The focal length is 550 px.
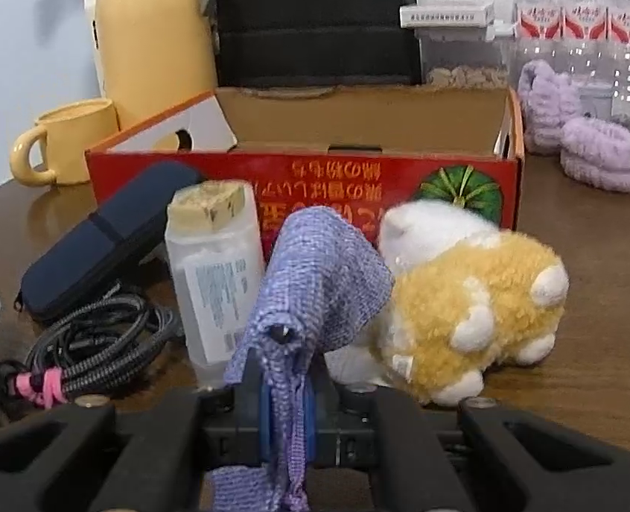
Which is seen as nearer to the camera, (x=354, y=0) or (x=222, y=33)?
(x=354, y=0)

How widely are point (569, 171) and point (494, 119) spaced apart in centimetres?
9.4

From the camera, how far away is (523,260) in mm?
238

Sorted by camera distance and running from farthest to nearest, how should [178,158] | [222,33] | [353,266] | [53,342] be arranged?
1. [222,33]
2. [178,158]
3. [53,342]
4. [353,266]

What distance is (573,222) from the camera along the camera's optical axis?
395mm

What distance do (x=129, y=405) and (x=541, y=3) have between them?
0.659 metres

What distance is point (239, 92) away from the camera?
0.591m

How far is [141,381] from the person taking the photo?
0.872 feet

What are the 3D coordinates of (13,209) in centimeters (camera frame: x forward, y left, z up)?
(52.3, 31.8, 4.6)

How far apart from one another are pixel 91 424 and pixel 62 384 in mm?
184

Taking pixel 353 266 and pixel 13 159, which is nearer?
pixel 353 266

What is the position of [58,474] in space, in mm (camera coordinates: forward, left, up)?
(64, 34, -30)

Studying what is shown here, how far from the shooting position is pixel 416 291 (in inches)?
8.83

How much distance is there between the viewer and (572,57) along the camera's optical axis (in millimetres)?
624

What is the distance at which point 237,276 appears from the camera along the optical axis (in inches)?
9.30

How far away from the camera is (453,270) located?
0.232 m

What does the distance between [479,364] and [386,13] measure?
512mm

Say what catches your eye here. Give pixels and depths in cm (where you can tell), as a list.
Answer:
- yellow jug (153,29): 56.5 cm
- coiled black cable (97,349)
- purple knitted cloth (321,282): 13.3 cm
- open red cardboard box (306,171): 35.9 cm
- plush cat (477,297): 21.8 cm
- dark blue case (105,249): 31.8 cm
